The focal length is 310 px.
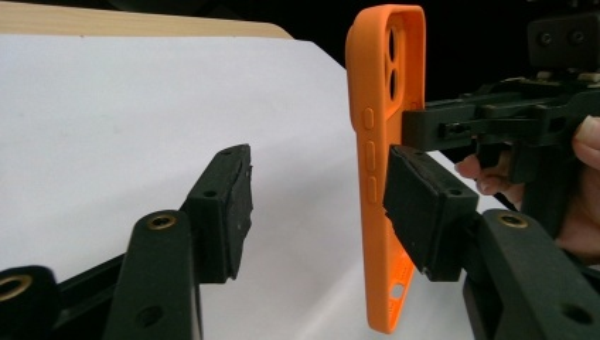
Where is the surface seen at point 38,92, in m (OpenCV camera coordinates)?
(-0.216, -0.064, 0.252)

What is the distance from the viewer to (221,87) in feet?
1.198

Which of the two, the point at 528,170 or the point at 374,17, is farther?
the point at 528,170

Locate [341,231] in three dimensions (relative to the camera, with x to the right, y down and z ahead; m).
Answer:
(0.040, 0.058, 0.292)

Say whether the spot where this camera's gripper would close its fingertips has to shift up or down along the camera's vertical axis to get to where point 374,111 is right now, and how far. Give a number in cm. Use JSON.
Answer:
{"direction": "up", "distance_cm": 2.4}

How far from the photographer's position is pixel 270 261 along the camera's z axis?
0.238 m

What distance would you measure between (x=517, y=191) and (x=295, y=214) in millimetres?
174

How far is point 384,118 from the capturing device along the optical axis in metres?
0.115

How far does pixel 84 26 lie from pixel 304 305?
1.325 ft

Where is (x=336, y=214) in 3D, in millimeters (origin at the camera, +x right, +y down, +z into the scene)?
(36, 44, 303)

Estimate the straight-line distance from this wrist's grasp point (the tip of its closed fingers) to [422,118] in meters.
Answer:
0.080

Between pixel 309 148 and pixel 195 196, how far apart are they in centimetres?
28.5

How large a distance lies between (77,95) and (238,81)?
0.176 m

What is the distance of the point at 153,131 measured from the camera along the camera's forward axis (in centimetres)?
27.6

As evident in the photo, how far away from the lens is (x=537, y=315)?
1.80 inches

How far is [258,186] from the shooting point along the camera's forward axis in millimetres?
285

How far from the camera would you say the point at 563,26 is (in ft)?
0.577

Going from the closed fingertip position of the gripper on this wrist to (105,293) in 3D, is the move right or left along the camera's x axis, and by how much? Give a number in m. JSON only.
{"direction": "left", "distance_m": 0.052}

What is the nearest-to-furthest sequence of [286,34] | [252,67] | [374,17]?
[374,17] → [252,67] → [286,34]

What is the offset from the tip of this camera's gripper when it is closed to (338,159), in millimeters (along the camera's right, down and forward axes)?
(37, -15, 257)

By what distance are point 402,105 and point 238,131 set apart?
0.656 ft

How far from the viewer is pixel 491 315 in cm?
6.2

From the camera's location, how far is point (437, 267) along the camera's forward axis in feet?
0.260

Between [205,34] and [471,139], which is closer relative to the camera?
[471,139]

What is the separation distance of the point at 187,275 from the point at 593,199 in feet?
0.809

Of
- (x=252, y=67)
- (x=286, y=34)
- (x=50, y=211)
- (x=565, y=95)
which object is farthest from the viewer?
(x=286, y=34)
